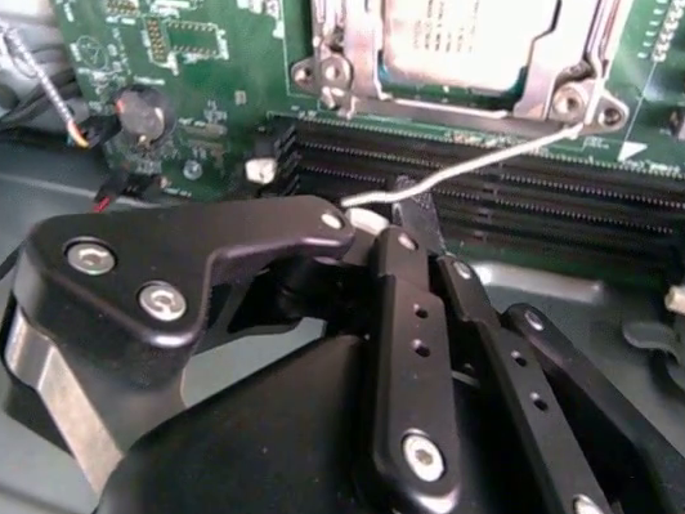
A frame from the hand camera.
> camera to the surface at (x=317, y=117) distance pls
17.4 centimetres
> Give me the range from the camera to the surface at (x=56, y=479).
13.7 centimetres
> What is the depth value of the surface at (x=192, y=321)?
7.3 centimetres
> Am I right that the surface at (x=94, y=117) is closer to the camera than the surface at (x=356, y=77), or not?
nope
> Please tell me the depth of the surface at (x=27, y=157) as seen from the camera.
24.7 centimetres
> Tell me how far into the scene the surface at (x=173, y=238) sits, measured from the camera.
8.6 centimetres
